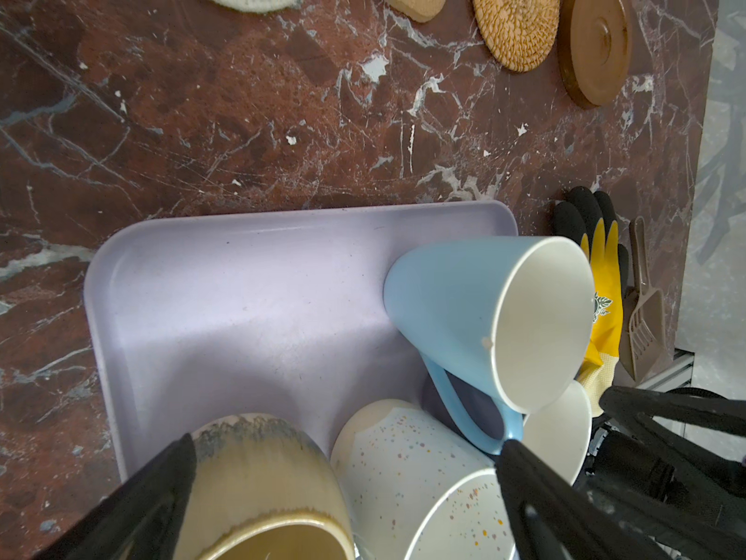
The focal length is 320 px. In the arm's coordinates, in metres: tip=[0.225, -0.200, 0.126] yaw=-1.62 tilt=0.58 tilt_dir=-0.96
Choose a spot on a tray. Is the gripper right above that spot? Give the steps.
Tray: pixel (236, 311)
Spot straight below the gripper: (255, 345)
Error right in the picture ≈ -0.010 m
Error up in the picture ≈ 0.022 m
Picture right, in the arm's axes = (cos(yaw), sin(yaw)) = (cos(-1.62), sin(-1.62)) = (-0.049, -0.999)
Picture up, in the arm's axes = (-sin(yaw), cos(yaw)) = (0.999, -0.049)
Move = error right × picture right + error up × picture up = -0.010 × (-0.049, -0.999) + 0.022 × (0.999, -0.049) = (0.022, 0.009) m
New position = tip + move = (0.225, -0.200) + (0.022, 0.009) = (0.247, -0.191) m
Distance to move = √(0.022² + 0.009²) = 0.024 m
Lined up (within 0.02 m)? 0.024 ≥ 0.02, so no
